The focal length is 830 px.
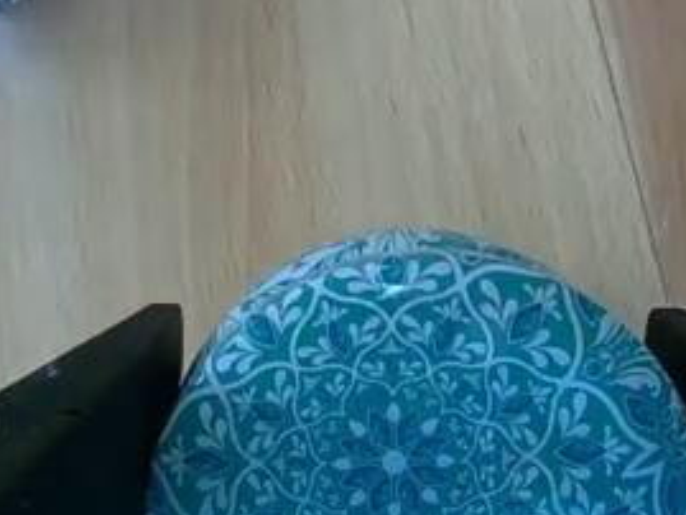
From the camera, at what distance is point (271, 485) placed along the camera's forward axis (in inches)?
3.26

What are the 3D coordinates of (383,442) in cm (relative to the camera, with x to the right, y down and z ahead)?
(0.4, 1.8, 8.3)

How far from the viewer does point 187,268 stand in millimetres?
146

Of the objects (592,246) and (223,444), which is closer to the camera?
(223,444)

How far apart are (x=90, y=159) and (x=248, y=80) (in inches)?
1.29

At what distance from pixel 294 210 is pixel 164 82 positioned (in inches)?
1.37

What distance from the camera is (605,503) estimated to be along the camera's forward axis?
0.083m

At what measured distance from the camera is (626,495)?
0.082 metres

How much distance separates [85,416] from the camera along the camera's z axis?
0.255 feet

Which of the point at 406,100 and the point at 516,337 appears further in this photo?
the point at 406,100

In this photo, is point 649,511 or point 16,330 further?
point 16,330

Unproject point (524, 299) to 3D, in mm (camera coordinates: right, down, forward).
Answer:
(18, 4, 84)

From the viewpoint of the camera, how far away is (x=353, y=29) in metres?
0.146

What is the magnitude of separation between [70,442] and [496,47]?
99 millimetres

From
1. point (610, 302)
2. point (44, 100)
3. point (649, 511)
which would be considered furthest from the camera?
point (44, 100)

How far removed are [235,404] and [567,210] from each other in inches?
2.96

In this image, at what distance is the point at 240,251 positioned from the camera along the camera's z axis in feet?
0.475

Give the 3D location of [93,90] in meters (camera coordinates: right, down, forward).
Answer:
(-0.047, -0.031, 0.153)

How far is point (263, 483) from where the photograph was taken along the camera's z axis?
0.272 feet

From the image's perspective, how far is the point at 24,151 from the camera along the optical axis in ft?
0.506

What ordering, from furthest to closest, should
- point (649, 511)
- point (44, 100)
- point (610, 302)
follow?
point (44, 100) → point (610, 302) → point (649, 511)

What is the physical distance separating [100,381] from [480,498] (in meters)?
0.040
